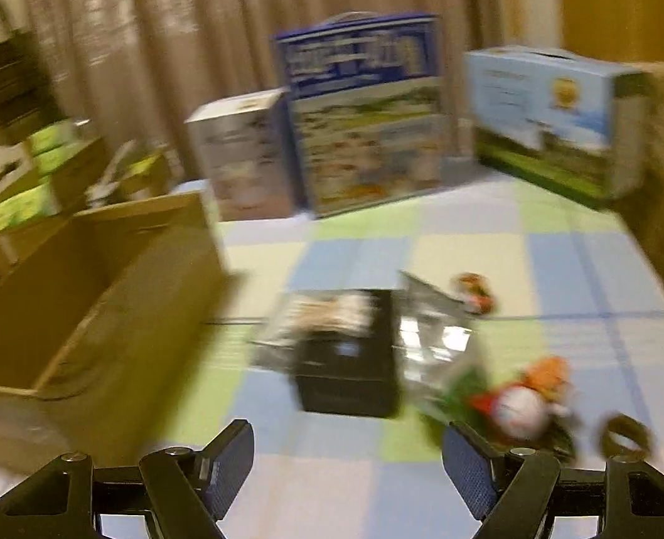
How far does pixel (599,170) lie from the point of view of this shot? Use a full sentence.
In camera coordinates, pixel (599,170) has a depth of 57.0 cm.
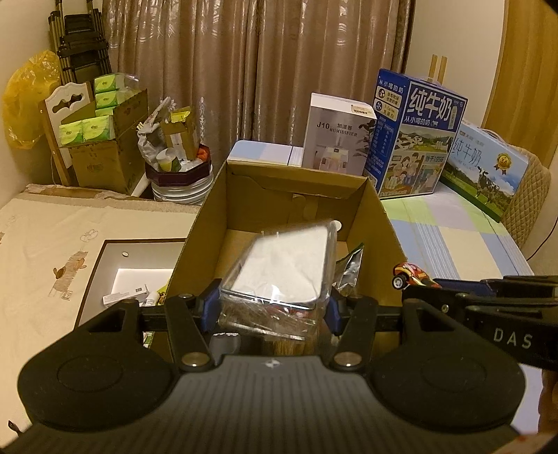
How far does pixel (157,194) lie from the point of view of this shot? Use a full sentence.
In camera coordinates, pixel (157,194) has a depth of 106.3 cm.
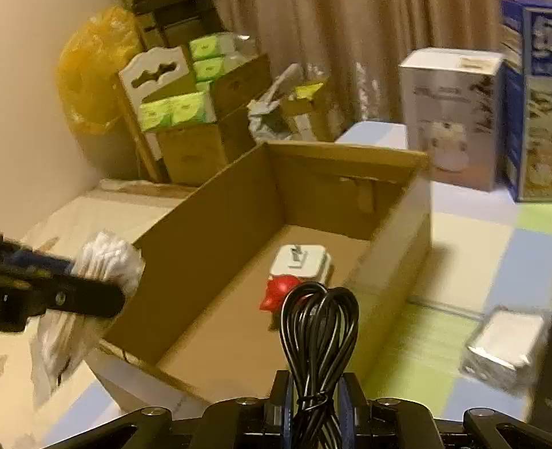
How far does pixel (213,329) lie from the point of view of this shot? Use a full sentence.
In camera coordinates, pixel (213,329) has a depth of 45.7 cm.
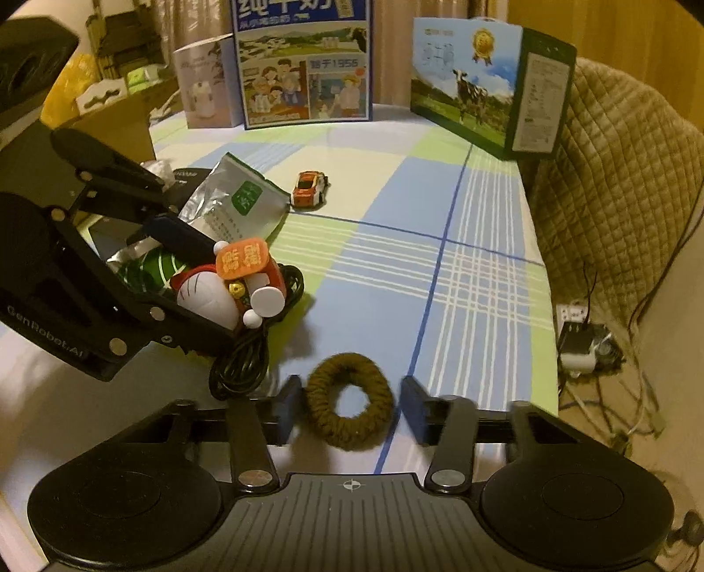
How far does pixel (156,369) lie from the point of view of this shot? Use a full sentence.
In camera coordinates, pixel (156,369) has a depth of 18.1 cm.
